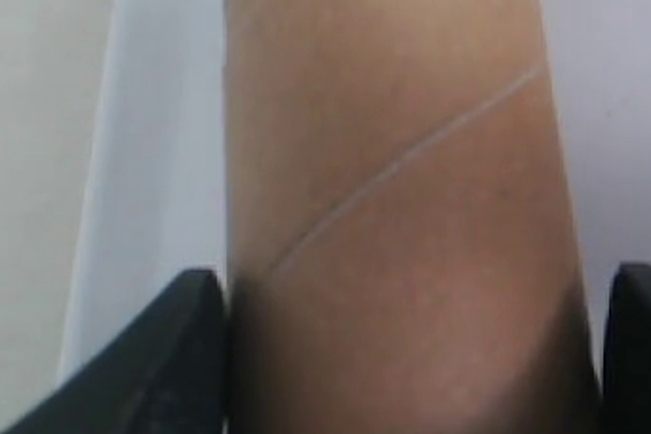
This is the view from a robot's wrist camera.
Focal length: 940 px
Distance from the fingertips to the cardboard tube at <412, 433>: 3.2 centimetres.
